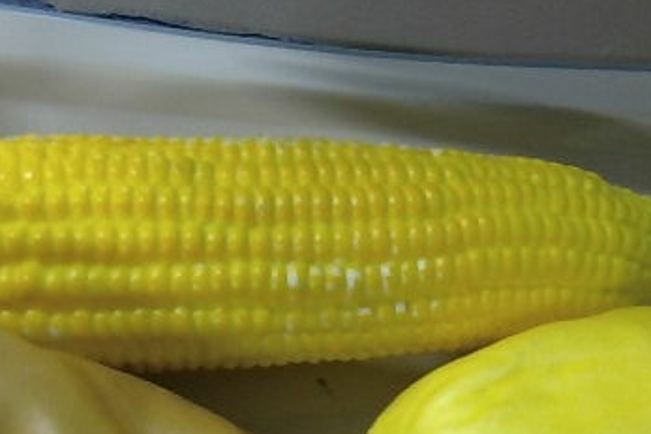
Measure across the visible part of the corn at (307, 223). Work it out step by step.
Real size ≈ 4.6 cm
Opposite edges: (305, 360), (309, 139)
Apparent size = √((309 − 305)² + (360 − 139)²) = 221 px
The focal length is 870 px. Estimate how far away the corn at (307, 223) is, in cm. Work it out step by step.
Distance = focal length × real size / apparent size = 870 × 4.6 / 221 = 18.1 cm
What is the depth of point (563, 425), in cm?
16.0
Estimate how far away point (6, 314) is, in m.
0.167
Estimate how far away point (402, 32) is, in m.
0.258
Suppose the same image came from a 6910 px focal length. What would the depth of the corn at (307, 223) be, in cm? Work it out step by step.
Distance = focal length × real size / apparent size = 6910 × 4.6 / 221 = 143.8 cm
